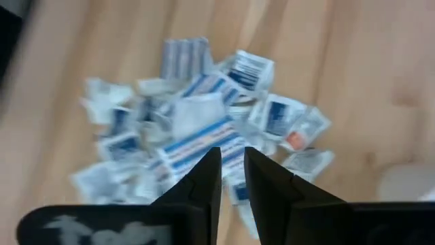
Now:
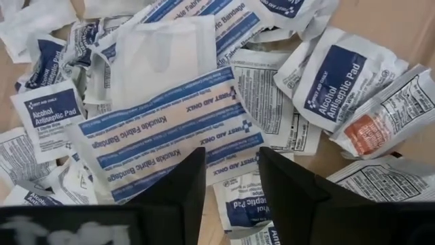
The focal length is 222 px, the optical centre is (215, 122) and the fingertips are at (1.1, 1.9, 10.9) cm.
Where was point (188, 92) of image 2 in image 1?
[212, 128]
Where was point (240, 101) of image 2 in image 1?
[237, 130]
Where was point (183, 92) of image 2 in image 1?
[209, 128]
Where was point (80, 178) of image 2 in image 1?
[147, 189]
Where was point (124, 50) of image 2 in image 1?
[176, 110]
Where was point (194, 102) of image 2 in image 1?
[215, 133]
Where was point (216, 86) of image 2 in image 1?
[225, 124]
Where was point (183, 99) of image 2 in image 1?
[209, 132]
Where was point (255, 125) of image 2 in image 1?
[245, 141]
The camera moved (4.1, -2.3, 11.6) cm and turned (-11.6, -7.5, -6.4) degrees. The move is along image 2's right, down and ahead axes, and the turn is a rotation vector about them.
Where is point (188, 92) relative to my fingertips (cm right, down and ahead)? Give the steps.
Same point in image 1: (212, 128)
Lens distortion: small
Without the rotation = (212, 128) rotated by (11.6, 7.5, 6.4) degrees = (243, 84)
Shift in x = 243 - 188 = 55 px
Pixels from centre = 243 - 215 = 28 px
Depth = (focal length × move right - pixels from centre × move ahead) / shift = (222 × 4.1 - 28 × 11.6) / 55 = (910.2 - 324.8) / 55 = 585.4 / 55 = 10.6 cm
Right of the camera = (x - centre x) × depth / focal length = (188 - 215) × 10.6 / 222 = -1.3 cm
Down from the camera = (y - centre y) × depth / focal length = (92 - 122) × 10.6 / 222 = -1.4 cm
Offset = (right, down, depth) - fingertips = (-1.3, -1.4, 10.6) - (1.1, 1.9, 10.9) = (-2.4, -3.3, -0.3) cm
If I closed now, would that point be between the fingertips? no
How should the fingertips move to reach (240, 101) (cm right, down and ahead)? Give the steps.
Same point in image 1: (237, 130)
Lens distortion: small
Without the rotation = (237, 130) rotated by (11.6, 7.5, 6.4) degrees = (269, 89)
Shift in x = 269 - 240 = 29 px
Pixels from centre = 269 - 215 = 54 px
Depth = (focal length × move right - pixels from centre × move ahead) / shift = (222 × 4.1 - 54 × 11.6) / 29 = (910.2 - 626.4) / 29 = 283.8 / 29 = 9.8 cm
Right of the camera = (x - centre x) × depth / focal length = (240 - 215) × 9.8 / 222 = 1.1 cm
Down from the camera = (y - centre y) × depth / focal length = (101 - 122) × 9.8 / 222 = -0.9 cm
Offset = (right, down, depth) - fingertips = (1.1, -0.9, 9.8) - (1.1, 1.9, 10.9) = (0.0, -2.8, -1.1) cm
If I closed now, would that point be between the fingertips? no
